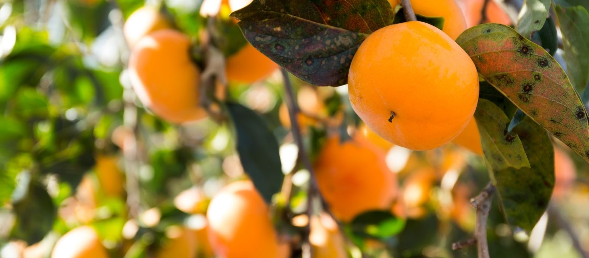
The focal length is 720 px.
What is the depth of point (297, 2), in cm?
40.9
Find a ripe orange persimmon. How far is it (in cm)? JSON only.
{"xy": [413, 86], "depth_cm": 37.0}
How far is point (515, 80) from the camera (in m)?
0.392
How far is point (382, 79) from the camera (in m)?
0.374
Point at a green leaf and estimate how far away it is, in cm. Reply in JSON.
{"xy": [528, 181], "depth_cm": 46.0}
